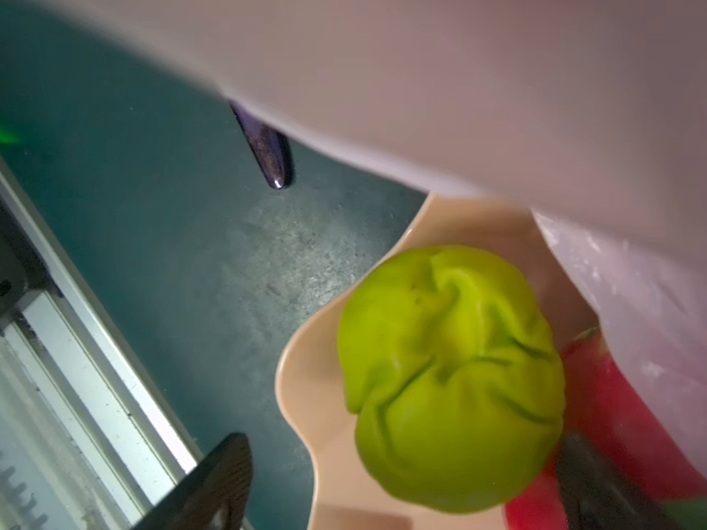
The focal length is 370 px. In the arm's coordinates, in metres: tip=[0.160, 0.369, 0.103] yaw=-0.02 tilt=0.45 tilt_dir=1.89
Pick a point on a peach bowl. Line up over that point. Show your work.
Peach bowl: pixel (332, 381)
Where the gripper would land: (393, 455)
Gap right in the picture: about -0.027 m
Gap up in the picture: about 0.003 m
Picture right, in the arm's axes = (cos(yaw), sin(yaw)) = (cos(-0.02), sin(-0.02)) = (1.000, -0.020)
Picture up, in the arm's axes = (-sin(yaw), cos(yaw)) = (0.020, 1.000)
Move = gap right * picture right + gap up * picture up = -0.027 * (1.000, -0.020) + 0.003 * (0.020, 1.000) = (-0.027, 0.004) m
Goal = tip + move = (0.160, 0.369) + (-0.027, 0.004) = (0.133, 0.373) m
Distance to move = sqrt((-0.027)^2 + 0.004^2) = 0.027 m
Lined up to begin with (within 0.02 m)? 0.027 >= 0.02, so no
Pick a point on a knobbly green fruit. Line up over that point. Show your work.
Knobbly green fruit: pixel (452, 381)
Where the gripper would land: (393, 455)
Gap right in the picture: about 0.016 m
Gap up in the picture: about 0.021 m
Picture right, in the arm's axes = (cos(yaw), sin(yaw)) = (cos(-0.02), sin(-0.02)) = (1.000, -0.020)
Picture up, in the arm's axes = (-sin(yaw), cos(yaw)) = (0.020, 1.000)
Move = gap right * picture right + gap up * picture up = 0.016 * (1.000, -0.020) + 0.021 * (0.020, 1.000) = (0.016, 0.021) m
Goal = tip + move = (0.160, 0.369) + (0.016, 0.021) = (0.176, 0.390) m
Distance to move = sqrt(0.016^2 + 0.021^2) = 0.026 m
Lined up to begin with (within 0.02 m)? 0.026 >= 0.02, so no
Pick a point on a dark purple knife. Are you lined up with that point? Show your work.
Dark purple knife: pixel (267, 155)
Where the gripper would land: (393, 455)
Gap right in the picture: about -0.076 m
Gap up in the picture: about 0.089 m
Picture right, in the arm's axes = (cos(yaw), sin(yaw)) = (cos(-0.02), sin(-0.02)) = (1.000, -0.020)
Picture up, in the arm's axes = (-sin(yaw), cos(yaw)) = (0.020, 1.000)
Move = gap right * picture right + gap up * picture up = -0.076 * (1.000, -0.020) + 0.089 * (0.020, 1.000) = (-0.074, 0.091) m
Goal = tip + move = (0.160, 0.369) + (-0.074, 0.091) = (0.086, 0.460) m
Distance to move = sqrt((-0.074)^2 + 0.091^2) = 0.117 m
Lined up (within 0.02 m)? 0.117 >= 0.02, so no
